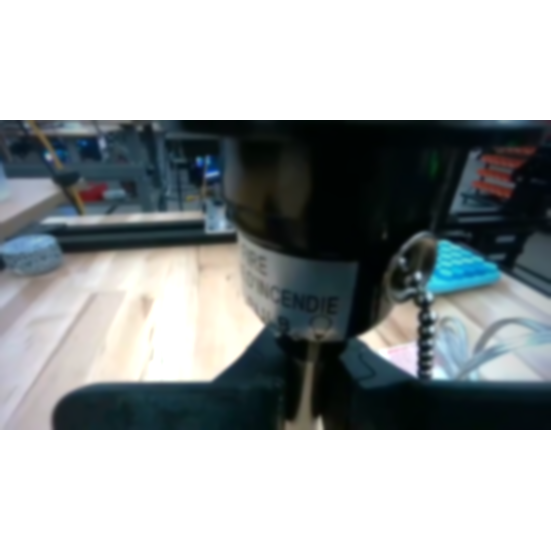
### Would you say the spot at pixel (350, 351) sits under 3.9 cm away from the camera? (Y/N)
N

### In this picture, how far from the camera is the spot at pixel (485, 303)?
roughly 32 cm

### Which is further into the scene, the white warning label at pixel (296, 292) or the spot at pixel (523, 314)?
the spot at pixel (523, 314)

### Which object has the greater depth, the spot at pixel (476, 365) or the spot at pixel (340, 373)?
the spot at pixel (476, 365)

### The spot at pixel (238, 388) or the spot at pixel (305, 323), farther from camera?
the spot at pixel (305, 323)

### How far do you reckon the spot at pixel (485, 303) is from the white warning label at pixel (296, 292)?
roughly 35 cm

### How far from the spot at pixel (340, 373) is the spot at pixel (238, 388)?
roughly 4 cm

